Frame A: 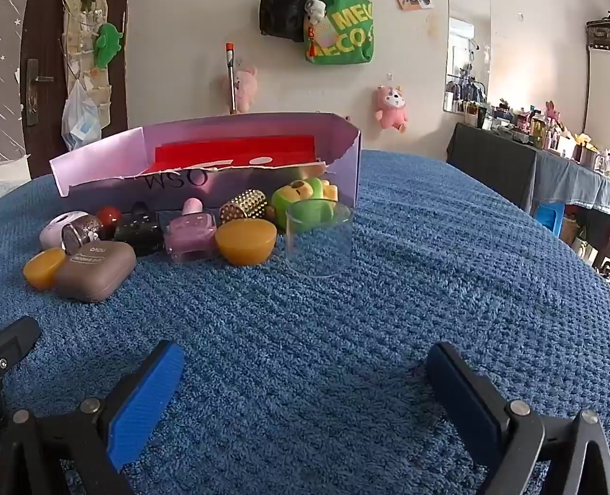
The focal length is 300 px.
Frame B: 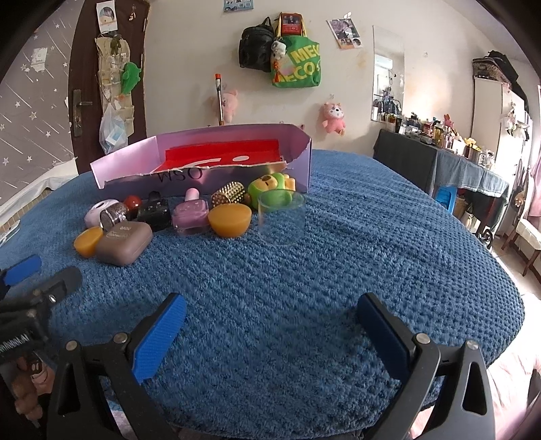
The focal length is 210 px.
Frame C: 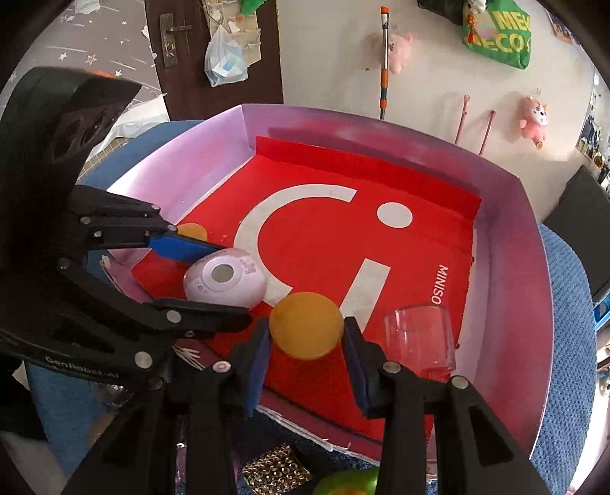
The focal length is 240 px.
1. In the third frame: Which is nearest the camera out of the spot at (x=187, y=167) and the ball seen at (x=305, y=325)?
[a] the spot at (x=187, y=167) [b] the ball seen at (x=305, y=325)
[b] the ball seen at (x=305, y=325)
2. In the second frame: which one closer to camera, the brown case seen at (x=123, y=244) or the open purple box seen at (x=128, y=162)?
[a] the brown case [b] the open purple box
[a] the brown case
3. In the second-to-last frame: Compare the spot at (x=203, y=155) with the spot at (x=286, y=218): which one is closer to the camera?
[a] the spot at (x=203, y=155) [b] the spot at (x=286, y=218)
[b] the spot at (x=286, y=218)
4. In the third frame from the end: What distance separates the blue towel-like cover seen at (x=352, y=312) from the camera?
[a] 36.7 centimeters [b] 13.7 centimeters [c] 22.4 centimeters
[b] 13.7 centimeters
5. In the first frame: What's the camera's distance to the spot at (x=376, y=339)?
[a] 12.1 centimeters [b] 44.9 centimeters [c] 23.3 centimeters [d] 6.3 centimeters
[a] 12.1 centimeters
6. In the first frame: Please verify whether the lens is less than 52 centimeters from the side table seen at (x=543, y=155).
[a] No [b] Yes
[a] No
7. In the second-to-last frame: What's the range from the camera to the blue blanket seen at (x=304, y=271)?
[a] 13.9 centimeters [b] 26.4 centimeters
[a] 13.9 centimeters
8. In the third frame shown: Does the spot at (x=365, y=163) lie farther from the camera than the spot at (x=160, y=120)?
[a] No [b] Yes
[a] No
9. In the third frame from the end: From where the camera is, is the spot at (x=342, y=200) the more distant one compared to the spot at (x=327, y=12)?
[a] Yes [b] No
[b] No
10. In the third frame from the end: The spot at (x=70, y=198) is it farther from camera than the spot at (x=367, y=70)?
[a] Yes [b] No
[b] No
